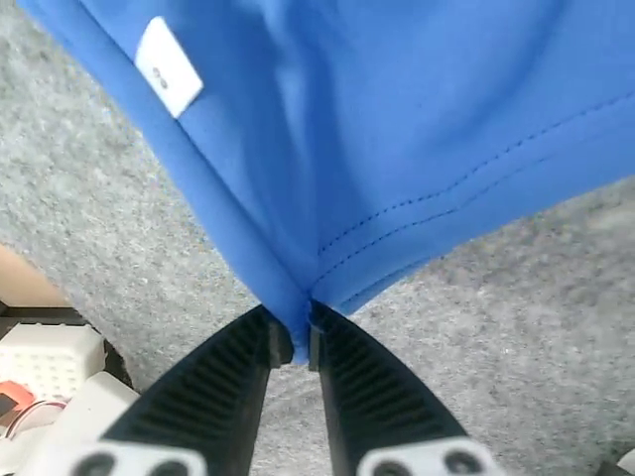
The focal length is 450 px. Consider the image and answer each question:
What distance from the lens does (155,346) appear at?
0.620ft

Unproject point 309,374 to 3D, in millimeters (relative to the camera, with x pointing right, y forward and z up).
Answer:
(-7, 189, -58)

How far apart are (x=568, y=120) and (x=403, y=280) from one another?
0.067 meters

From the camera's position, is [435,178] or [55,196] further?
[55,196]

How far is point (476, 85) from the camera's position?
3.96 inches

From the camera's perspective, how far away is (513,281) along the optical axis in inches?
5.34

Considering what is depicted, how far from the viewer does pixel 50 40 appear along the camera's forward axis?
0.125 m

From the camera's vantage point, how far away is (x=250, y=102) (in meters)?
0.112

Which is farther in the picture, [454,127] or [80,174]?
[80,174]

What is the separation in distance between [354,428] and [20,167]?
0.478 feet

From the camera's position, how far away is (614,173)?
0.106 m

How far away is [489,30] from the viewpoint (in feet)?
0.308

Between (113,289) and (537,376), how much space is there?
0.162 metres

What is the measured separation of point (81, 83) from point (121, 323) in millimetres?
99

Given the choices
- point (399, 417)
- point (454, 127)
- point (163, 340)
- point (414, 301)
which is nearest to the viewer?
point (399, 417)

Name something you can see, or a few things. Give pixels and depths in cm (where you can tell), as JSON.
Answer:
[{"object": "blue shirt", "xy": [377, 130], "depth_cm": 11.2}, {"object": "small white label", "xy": [167, 67]}]

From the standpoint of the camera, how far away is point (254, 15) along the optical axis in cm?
10.2

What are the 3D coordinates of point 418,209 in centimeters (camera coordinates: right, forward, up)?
(2.4, 11.9, 0.8)
